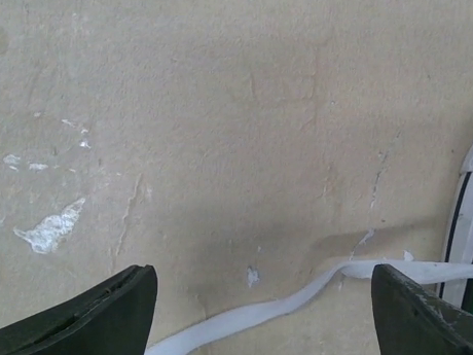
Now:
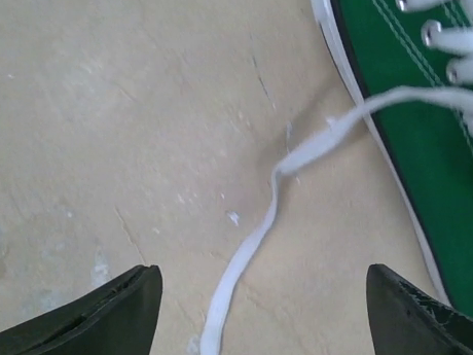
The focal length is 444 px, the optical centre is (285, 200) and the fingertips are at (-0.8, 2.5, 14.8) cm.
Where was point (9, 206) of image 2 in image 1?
[23, 83]
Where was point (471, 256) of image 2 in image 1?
out of view
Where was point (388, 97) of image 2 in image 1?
out of view
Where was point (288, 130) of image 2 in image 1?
[367, 235]
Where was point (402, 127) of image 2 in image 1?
out of view
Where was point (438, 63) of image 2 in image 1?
out of view
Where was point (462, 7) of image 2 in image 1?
out of view
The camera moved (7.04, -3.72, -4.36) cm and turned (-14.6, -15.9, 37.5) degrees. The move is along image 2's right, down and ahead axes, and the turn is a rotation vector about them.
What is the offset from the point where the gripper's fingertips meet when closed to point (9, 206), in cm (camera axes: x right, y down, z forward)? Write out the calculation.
Match in image 1: (23, 83)
Lens distortion: small
Without the rotation = (23, 83) rotated by (14.6, 15.9, -37.5) degrees = (105, 123)
Disparity in x = 105 − 9 = 96 px
Pixels from centre = 105 − 285 = -180 px
Depth = (focal length × move right − pixels from centre × move ahead) / disparity = (444 × 7.04 − (-180) × (-4.36)) / 96 = (3125.76 − 784.8) / 96 = 2340.96 / 96 = 24.4 cm
Right of the camera = (x − centre x) × depth / focal length = (9 − 285) × 24.4 / 444 = -15.2 cm
Down from the camera = (y − centre y) × depth / focal length = (206 − 200) × 24.4 / 444 = 0.3 cm
Offset = (right, down, depth) − fingertips = (-15.2, 0.3, 24.4) − (-0.8, 2.5, 14.8) = (-14.4, -2.2, 9.6) cm
Would the fingertips close on that exact spot? no
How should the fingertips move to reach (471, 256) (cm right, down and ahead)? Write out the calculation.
Match in image 1: out of view, so can't triangulate
Depth by eye ≈ 18.9 cm
Right of the camera = (x − centre x) × depth / focal length = (471 − 285) × 18.9 / 444 = 7.9 cm
Down from the camera = (y − centre y) × depth / focal length = (256 − 200) × 18.9 / 444 = 2.4 cm
Offset = (right, down, depth) − fingertips = (7.9, 2.4, 18.9) − (-0.8, 2.5, 14.8) = (8.7, -0.1, 4.1) cm
Would the fingertips close on that exact spot? no
